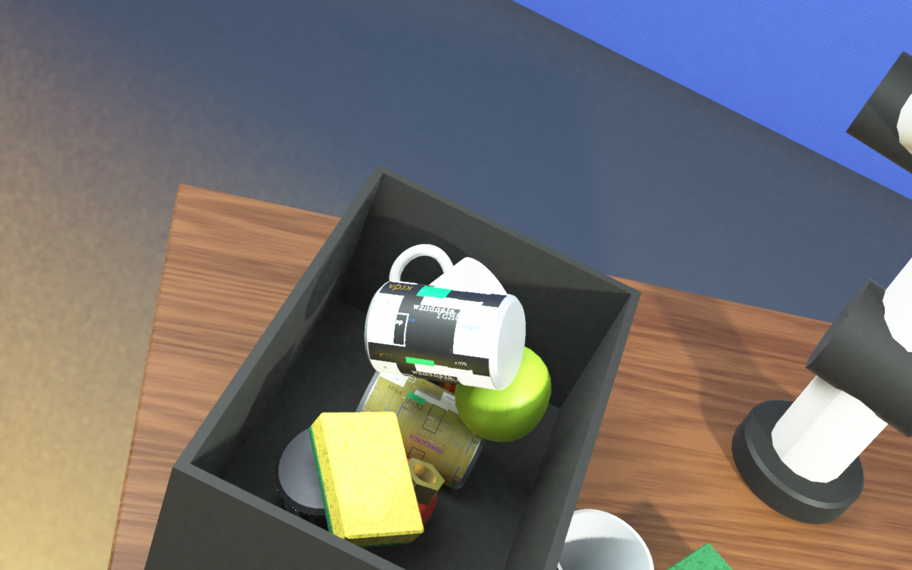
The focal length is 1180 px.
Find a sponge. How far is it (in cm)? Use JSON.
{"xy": [365, 479], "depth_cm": 87.5}
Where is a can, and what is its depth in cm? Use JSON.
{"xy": [426, 424], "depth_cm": 99.2}
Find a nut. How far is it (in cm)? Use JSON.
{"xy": [425, 480], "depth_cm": 94.4}
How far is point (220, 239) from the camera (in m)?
1.162
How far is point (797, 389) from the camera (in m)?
1.290
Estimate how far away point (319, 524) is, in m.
0.912
